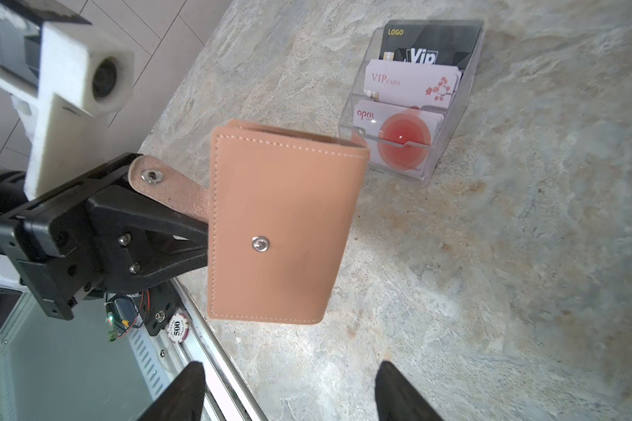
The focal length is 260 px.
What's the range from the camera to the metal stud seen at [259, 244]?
Roughly 13.7 cm from the viewpoint.
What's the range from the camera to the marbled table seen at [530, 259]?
Roughly 22.8 cm from the viewpoint.
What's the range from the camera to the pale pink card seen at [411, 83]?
Roughly 26.1 cm from the viewpoint.
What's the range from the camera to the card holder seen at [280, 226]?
Roughly 13.4 cm from the viewpoint.
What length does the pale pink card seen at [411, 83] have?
8.9 cm or so.
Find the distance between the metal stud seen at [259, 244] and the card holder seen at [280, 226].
Just about 1.4 cm.
